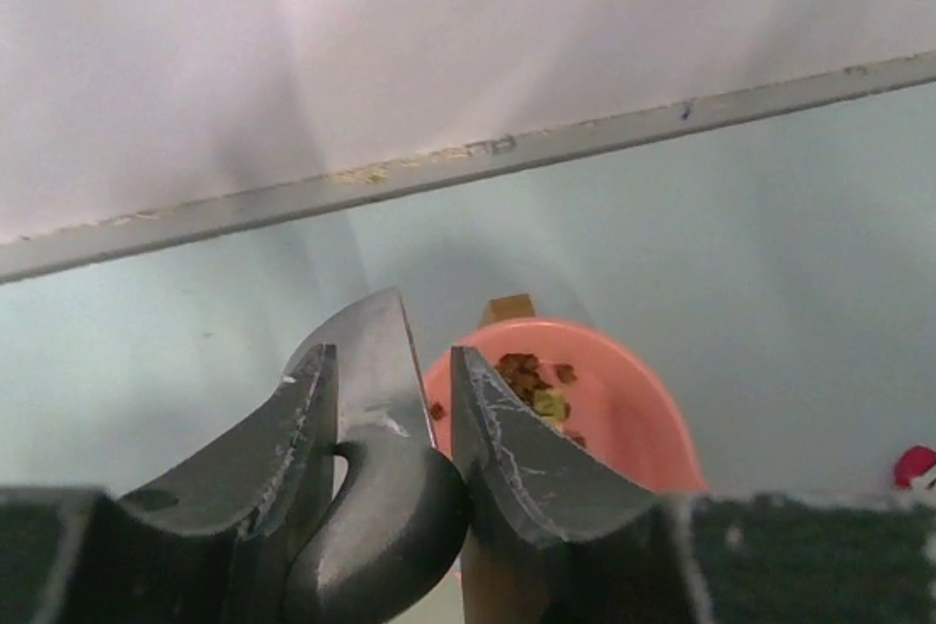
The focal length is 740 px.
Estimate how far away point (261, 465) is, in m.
0.086
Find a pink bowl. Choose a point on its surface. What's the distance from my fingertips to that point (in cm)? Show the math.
Where the fingertips would meet: at (401, 366), depth ≈ 14.9 cm
Pink bowl: at (627, 417), depth ≈ 34.2 cm
Forward = object depth - fingertip depth = 34.2 - 14.9 = 19.3 cm
Right of the fingertips ≈ 10.4 cm
Down from the fingertips ≈ 4.9 cm
Distance = √(forward² + right² + down²) = √(19.3² + 10.4² + 4.9²) = 22.5 cm
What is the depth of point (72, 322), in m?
0.379
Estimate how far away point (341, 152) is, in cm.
41.1
